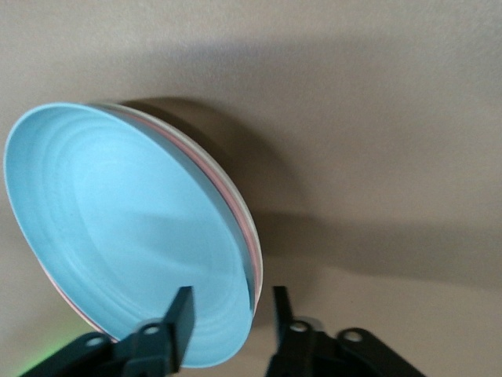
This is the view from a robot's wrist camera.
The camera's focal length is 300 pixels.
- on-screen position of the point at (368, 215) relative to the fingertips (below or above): above
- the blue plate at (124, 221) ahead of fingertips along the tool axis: 6 cm
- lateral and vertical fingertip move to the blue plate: 8 cm left; 3 cm up
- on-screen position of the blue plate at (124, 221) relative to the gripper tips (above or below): above
